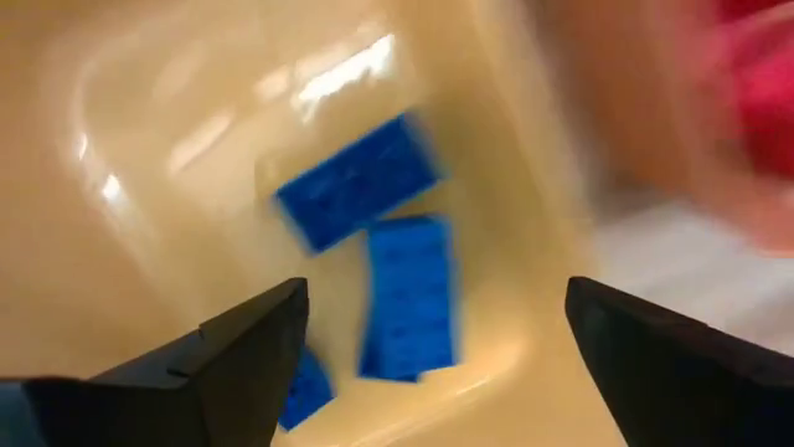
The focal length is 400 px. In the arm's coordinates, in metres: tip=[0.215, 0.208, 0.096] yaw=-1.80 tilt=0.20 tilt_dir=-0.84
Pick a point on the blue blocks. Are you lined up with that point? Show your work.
Blue blocks: at (408, 294)
Where the gripper would land: (412, 251)
Gap right in the image ≈ -0.002 m
Gap up in the image ≈ -0.019 m
Image right, in the arm's axes = (cos(yaw), sin(yaw)) = (cos(-1.80), sin(-1.80)) = (-0.227, -0.974)
Image up, in the arm's axes = (-sin(yaw), cos(yaw)) = (0.974, -0.227)
Move = gap right × image right + gap up × image up = -0.002 × (-0.227, -0.974) + (-0.019) × (0.974, -0.227) = (-0.018, 0.006) m
Goal = tip + move = (0.215, 0.208) + (-0.018, 0.006) = (0.197, 0.214) m
Length of the move = √((-0.018)² + 0.006²) = 0.019 m
Lined up (within 0.02 m)? 0.019 < 0.02, so yes
